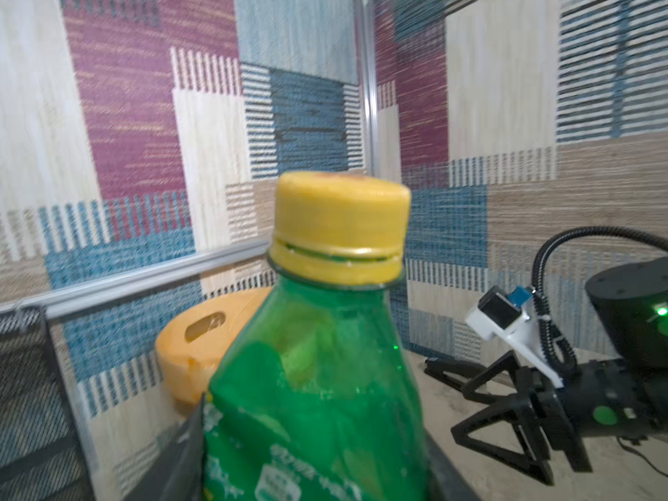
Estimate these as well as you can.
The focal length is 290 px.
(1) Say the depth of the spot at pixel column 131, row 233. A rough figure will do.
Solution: 437 mm.
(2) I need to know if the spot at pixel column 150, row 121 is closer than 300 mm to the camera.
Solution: No.
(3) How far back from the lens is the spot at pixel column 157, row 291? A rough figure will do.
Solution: 478 mm.
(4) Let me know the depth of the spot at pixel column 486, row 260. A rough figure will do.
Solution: 760 mm.
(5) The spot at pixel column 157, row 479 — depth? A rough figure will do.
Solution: 55 mm.
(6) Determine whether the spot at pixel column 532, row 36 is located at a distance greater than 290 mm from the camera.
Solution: Yes.
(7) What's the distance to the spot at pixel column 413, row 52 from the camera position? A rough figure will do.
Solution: 747 mm.
